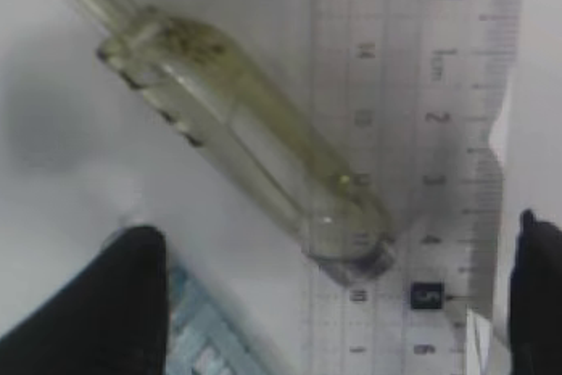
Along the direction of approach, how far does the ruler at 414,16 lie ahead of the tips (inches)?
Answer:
That'd be 0.4 inches.
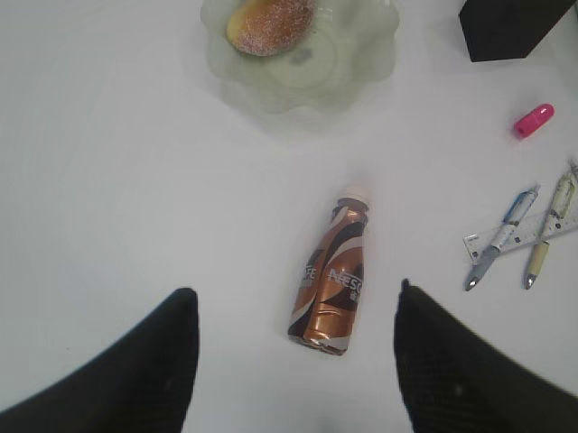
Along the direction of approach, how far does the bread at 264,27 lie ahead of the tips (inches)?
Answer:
That'd be 16.5 inches.
